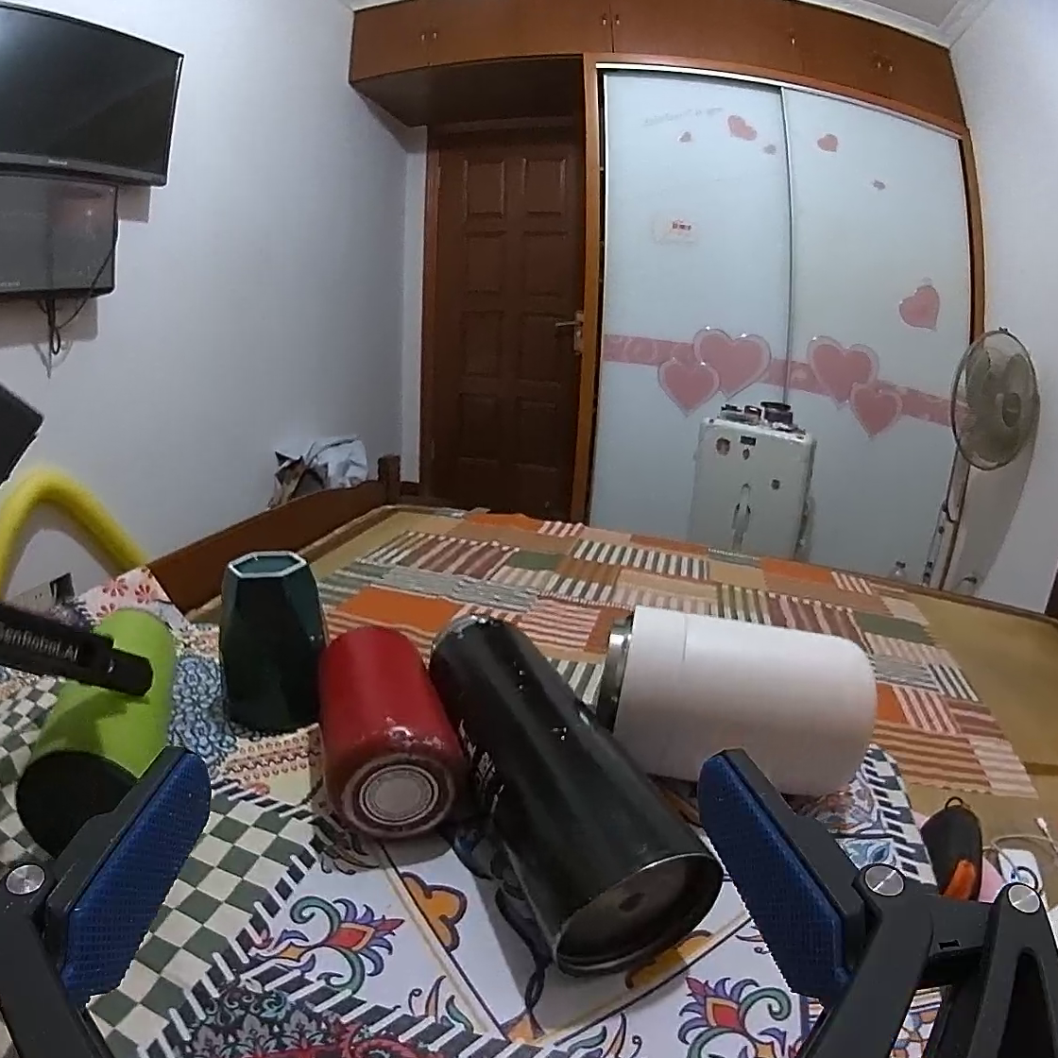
depth from camera for the dark green hexagonal cup at pixel (269, 639)
A: 29.9 centimetres B: 47.9 centimetres C: 11.7 centimetres D: 18.7 centimetres
=> A
Along the viewing direction, how far away is the patterned cloth at pixel (326, 922)?
A: 19.1 centimetres B: 11.9 centimetres C: 7.4 centimetres D: 30.7 centimetres
=> A
How about the red cup at pixel (387, 733), does it exceed 7.8 centimetres across?
A: Yes B: No
=> B
Say which is nearer to the lens: the white cup at pixel (742, 705) or the black cup at pixel (562, 799).
A: the black cup B: the white cup
=> A
Estimate, in the real 3D scene, the distance from the red cup at pixel (387, 733) to the white cup at pixel (742, 705).
A: 15.1 centimetres B: 30.9 centimetres C: 3.6 centimetres D: 7.4 centimetres
=> A
